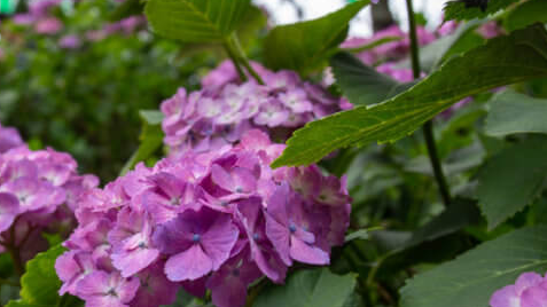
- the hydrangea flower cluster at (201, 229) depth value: 27 inches
